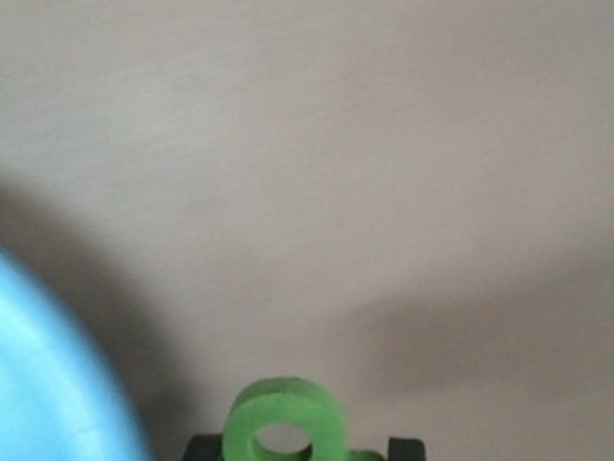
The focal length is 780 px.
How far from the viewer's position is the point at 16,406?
224 mm

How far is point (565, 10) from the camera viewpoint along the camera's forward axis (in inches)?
7.33

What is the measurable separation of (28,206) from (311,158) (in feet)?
0.26

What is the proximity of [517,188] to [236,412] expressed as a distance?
0.305ft

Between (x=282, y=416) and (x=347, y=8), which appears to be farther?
(x=347, y=8)

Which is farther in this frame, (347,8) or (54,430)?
(54,430)

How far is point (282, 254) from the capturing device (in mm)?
209

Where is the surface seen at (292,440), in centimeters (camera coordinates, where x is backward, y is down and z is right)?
(-21.6, 5.8, -0.4)

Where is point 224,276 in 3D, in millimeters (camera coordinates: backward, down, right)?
(-212, 12, -22)

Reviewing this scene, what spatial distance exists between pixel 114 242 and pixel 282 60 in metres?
0.07

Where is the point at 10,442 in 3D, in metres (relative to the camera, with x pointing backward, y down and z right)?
(-0.227, 0.060, -0.084)

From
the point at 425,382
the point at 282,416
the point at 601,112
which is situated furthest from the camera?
the point at 425,382

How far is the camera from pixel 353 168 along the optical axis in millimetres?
202

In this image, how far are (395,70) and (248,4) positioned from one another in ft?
0.14

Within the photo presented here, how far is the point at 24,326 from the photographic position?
0.704ft

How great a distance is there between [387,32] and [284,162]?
0.04 m

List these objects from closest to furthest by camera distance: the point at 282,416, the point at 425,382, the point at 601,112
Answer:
the point at 282,416, the point at 601,112, the point at 425,382

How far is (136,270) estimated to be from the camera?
21.5cm

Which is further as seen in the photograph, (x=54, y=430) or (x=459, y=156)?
(x=54, y=430)

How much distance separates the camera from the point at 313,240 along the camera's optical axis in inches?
8.14

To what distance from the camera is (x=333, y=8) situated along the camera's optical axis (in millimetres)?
195

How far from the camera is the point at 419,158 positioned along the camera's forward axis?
199mm

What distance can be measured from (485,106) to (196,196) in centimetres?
7.9
